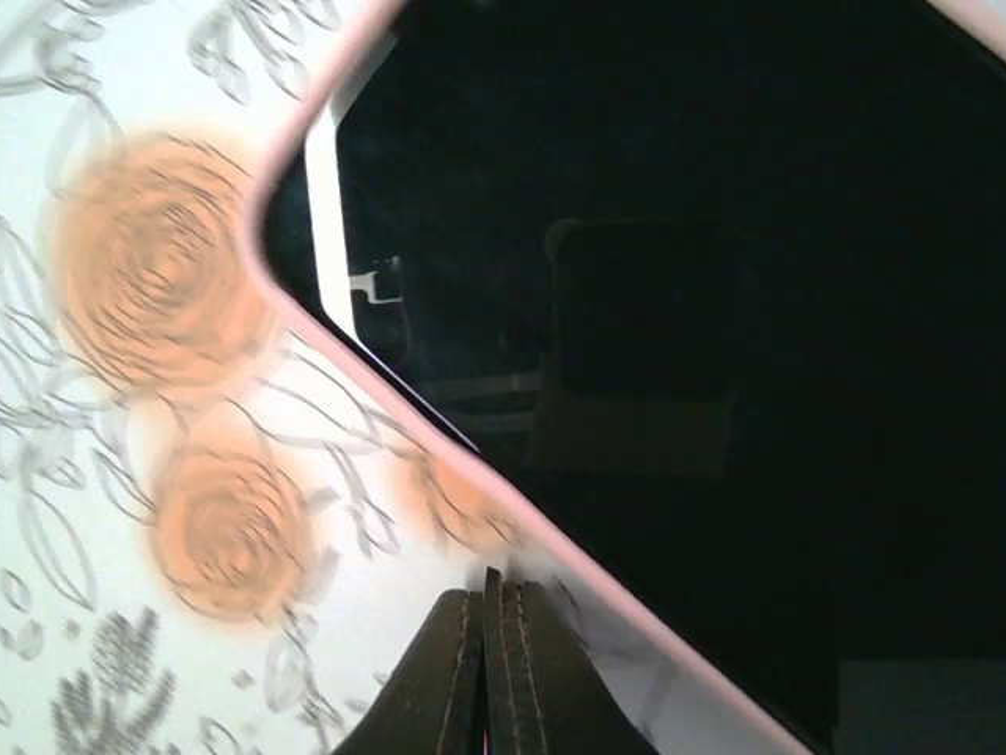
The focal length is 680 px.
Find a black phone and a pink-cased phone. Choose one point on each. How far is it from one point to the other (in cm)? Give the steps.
Black phone: pixel (679, 298), depth ≈ 8.6 cm
Pink-cased phone: pixel (363, 32), depth ≈ 9.2 cm
Offset in the image plane ≈ 5.6 cm
Depth offset = 9.2 - 8.6 = 0.6 cm
Straight-line distance = sqrt(offset in the image plane^2 + depth offset^2) = sqrt(5.6^2 + 0.6^2) = 5.6 cm
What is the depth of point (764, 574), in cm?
8.7
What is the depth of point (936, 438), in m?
0.082
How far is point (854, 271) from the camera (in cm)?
8.2
